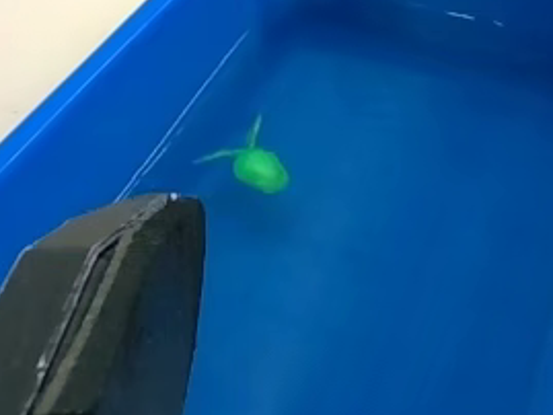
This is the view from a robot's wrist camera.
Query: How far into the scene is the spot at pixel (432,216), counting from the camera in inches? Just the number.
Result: 12.1
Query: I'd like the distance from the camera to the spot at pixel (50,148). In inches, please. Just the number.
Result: 10.8
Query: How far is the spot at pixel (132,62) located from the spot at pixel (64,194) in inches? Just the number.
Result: 2.1
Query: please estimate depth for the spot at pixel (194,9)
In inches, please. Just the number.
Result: 13.0
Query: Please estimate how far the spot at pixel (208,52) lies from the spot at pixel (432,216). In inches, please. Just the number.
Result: 4.7
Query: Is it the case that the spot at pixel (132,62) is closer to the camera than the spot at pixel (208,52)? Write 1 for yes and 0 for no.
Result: 1
